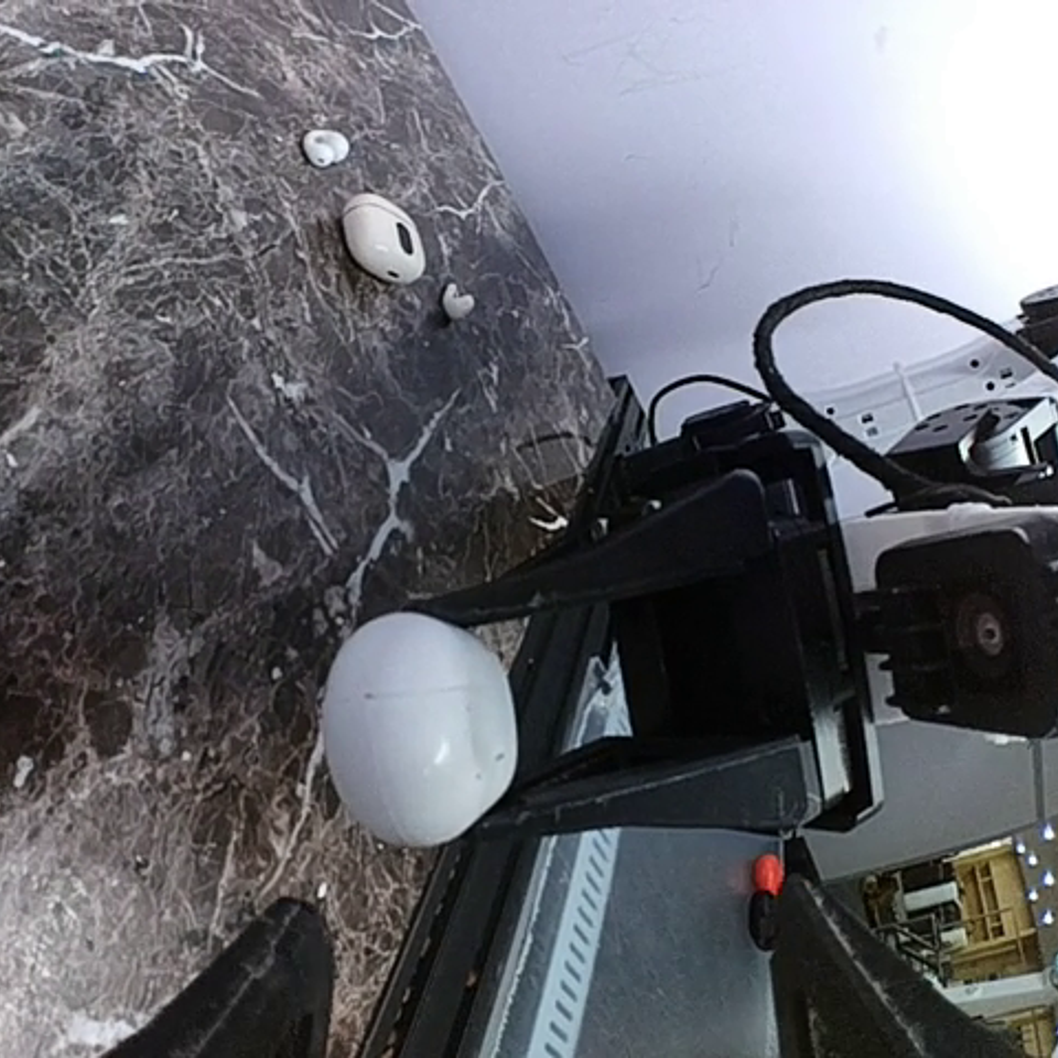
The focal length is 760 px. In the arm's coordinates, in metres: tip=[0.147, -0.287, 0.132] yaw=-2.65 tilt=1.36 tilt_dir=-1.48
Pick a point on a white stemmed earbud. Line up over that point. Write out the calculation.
White stemmed earbud: at (325, 148)
Spot straight below the gripper: (88, 935)
Offset right in the picture ≈ -0.029 m (measured in the arm's xy plane; from this camera angle, the point appears right of the landing spot)
Offset up in the picture ≈ 0.352 m
Picture right, in the arm's axes = (cos(yaw), sin(yaw)) = (cos(-2.65), sin(-2.65)) = (-0.882, -0.472)
Picture up, in the arm's axes = (-sin(yaw), cos(yaw)) = (0.472, -0.882)
Move = offset right · picture right + offset up · picture up = -0.029 · (-0.882, -0.472) + 0.352 · (0.472, -0.882) = (0.192, -0.297) m
Target = tip + move = (0.147, -0.287) + (0.192, -0.297) = (0.339, -0.584) m
Length of the move = √(0.192² + (-0.297)²) = 0.354 m
Already lined up (within 0.02 m)? 0.354 ≥ 0.02, so no
